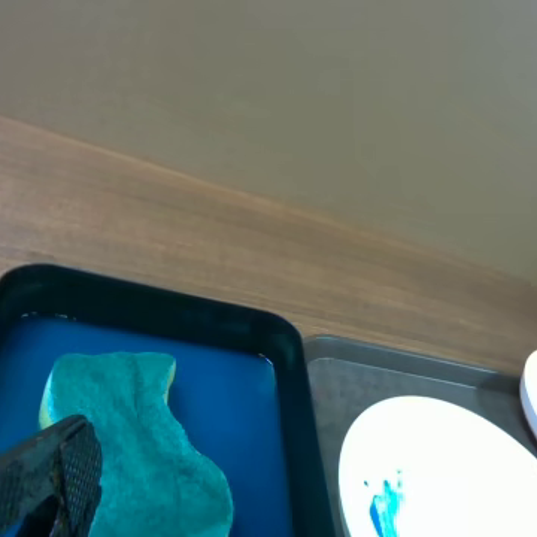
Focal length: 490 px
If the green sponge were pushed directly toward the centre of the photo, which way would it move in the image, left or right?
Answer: right
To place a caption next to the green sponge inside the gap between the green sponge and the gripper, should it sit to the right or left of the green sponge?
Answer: right
